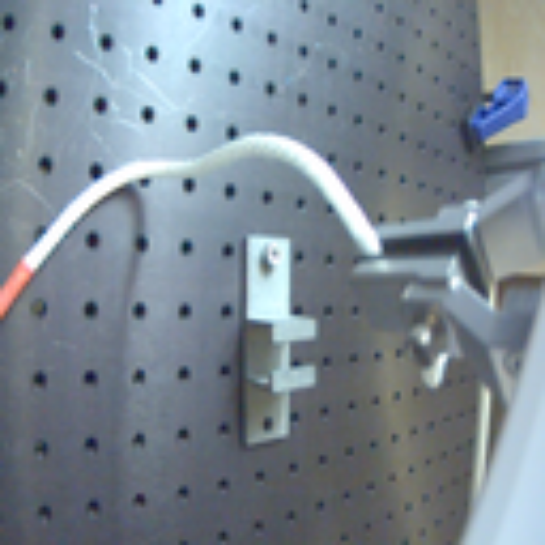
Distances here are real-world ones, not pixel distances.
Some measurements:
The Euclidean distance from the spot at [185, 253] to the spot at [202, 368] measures 0.05 m.
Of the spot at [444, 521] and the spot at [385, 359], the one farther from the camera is the spot at [444, 521].
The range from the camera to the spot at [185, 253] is 0.23 m.
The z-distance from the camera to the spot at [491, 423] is 0.42 m.
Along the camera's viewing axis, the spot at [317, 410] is 0.28 m out.
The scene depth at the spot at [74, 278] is 0.19 m.
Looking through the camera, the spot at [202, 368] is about 0.23 m away.
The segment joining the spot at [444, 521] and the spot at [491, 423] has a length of 0.10 m.
